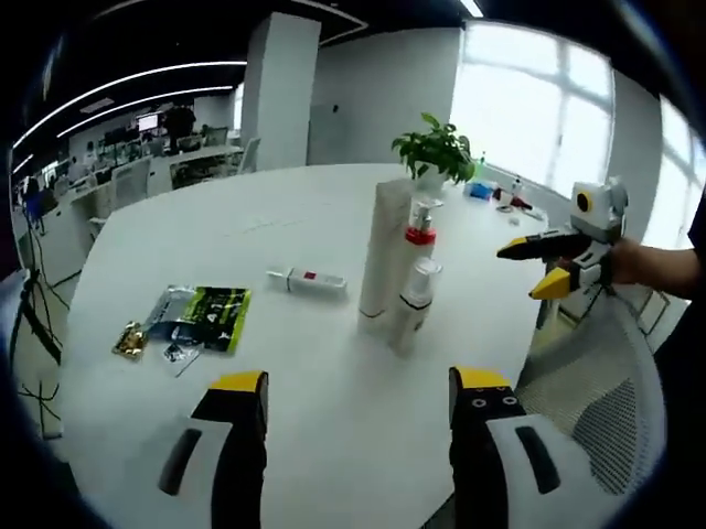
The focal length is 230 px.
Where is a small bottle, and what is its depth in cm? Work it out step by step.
Position in the image: (410, 308)
Edge pixels: (398, 297), (427, 312)
Span in pixels = sqrt((427 - 398)^2 + (312 - 297)^2) = 33 px
Real span ≈ 3.3 cm
Depth = focal length * real span / span in pixels = 230 * 3.3 / 33 = 23.0 cm
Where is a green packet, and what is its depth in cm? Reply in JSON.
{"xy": [204, 316], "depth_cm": 26.3}
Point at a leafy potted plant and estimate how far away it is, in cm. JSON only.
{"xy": [435, 157], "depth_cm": 89.1}
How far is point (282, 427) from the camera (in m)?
0.176
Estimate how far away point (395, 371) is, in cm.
24.8
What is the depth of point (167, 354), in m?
0.202
